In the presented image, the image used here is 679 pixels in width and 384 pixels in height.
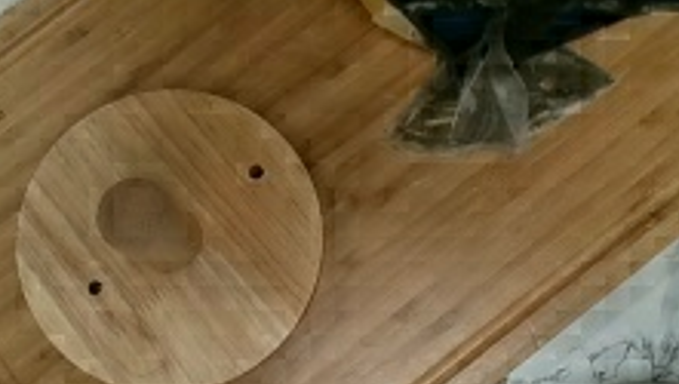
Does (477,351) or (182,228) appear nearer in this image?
(182,228)

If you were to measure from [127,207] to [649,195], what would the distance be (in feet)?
0.824

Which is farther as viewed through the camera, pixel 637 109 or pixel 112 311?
pixel 637 109

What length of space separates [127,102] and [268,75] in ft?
0.238

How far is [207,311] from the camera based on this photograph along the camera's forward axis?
43.1 cm

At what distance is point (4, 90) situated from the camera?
48.0 cm

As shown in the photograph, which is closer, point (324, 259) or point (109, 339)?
point (109, 339)

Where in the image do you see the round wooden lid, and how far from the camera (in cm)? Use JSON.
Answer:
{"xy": [170, 241], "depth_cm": 37.9}

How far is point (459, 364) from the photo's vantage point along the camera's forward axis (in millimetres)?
451

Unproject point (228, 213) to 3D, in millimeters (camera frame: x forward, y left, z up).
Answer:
(439, 51, -10)

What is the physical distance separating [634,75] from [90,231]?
27.4 centimetres

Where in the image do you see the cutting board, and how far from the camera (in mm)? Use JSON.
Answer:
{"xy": [29, 38], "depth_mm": 485}

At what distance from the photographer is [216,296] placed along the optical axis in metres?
0.432

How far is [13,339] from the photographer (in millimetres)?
457

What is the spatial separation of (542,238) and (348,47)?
0.441 feet

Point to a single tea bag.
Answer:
(496, 99)

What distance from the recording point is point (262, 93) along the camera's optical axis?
18.72 inches

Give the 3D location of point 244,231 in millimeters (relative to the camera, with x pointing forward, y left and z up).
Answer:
(437, 44, -19)

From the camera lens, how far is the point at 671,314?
46.1cm

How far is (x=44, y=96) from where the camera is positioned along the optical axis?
1.568 feet
